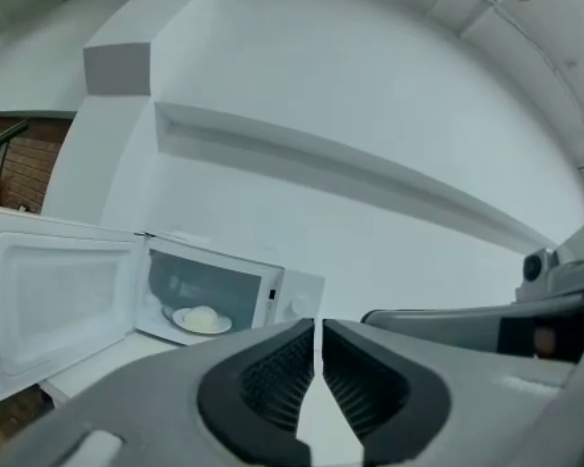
plate (x, y): <220, 324>
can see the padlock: No.
point <456, 208> depth estimate (mm): 909
lens-to-point <387, 162> distance (mm): 727
